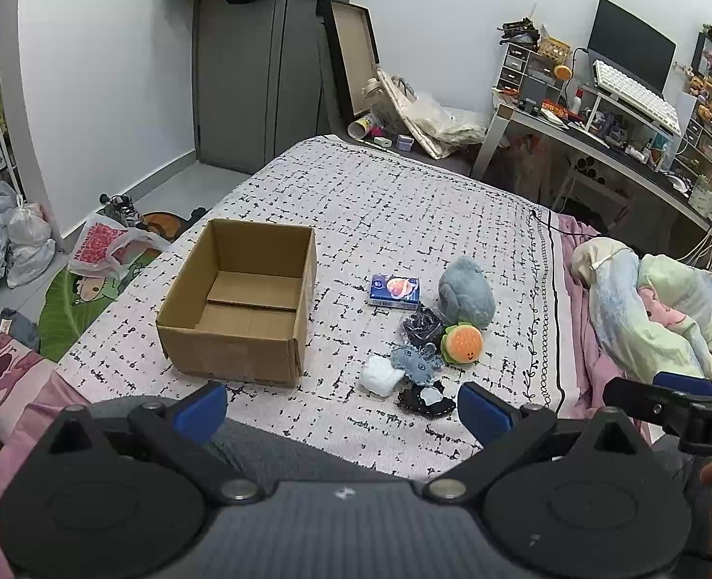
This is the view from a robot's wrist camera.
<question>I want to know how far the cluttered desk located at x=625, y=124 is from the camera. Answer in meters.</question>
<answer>0.908</answer>
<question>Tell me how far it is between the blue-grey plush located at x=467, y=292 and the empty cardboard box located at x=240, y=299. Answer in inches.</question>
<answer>12.4</answer>
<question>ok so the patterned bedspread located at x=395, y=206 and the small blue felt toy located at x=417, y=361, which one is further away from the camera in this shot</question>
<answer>patterned bedspread</answer>
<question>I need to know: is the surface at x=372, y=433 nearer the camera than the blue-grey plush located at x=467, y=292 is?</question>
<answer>Yes</answer>
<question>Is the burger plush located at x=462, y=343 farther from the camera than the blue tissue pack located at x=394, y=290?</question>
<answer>No</answer>
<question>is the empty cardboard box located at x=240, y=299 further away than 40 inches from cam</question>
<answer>No</answer>
